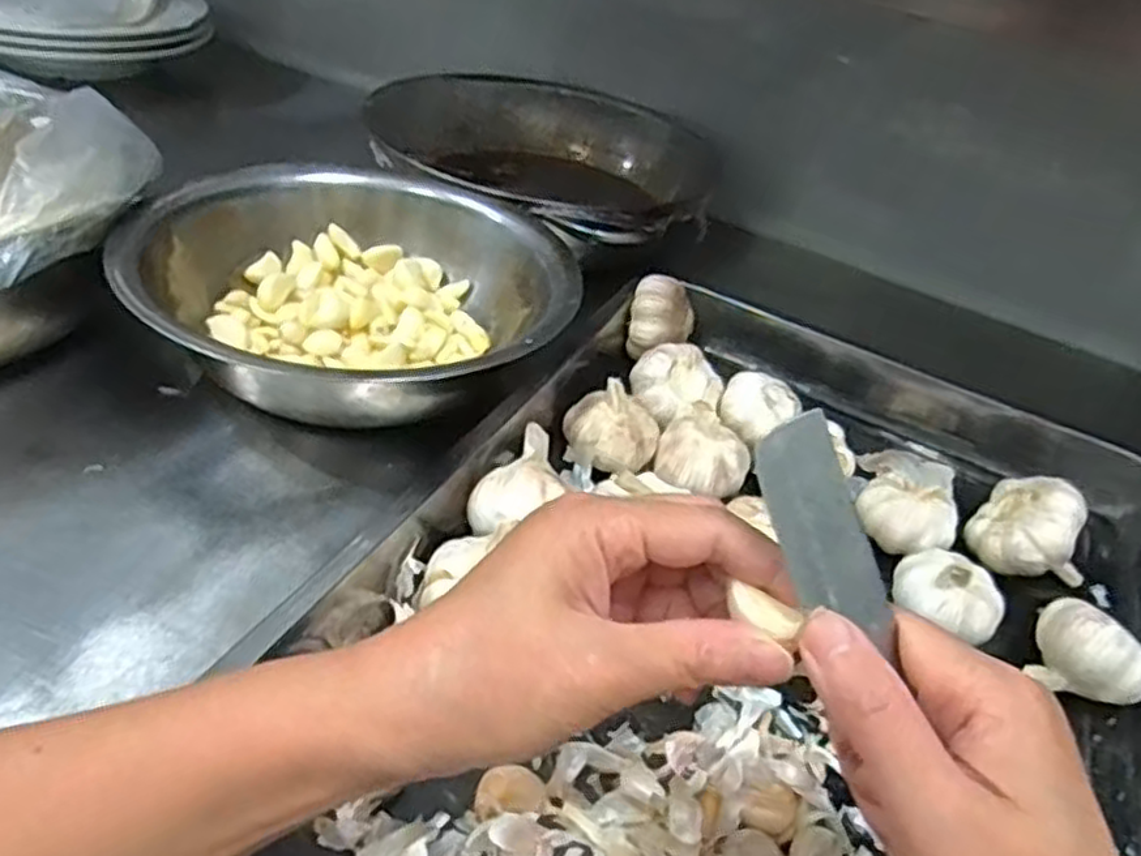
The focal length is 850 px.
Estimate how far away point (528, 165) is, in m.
0.746
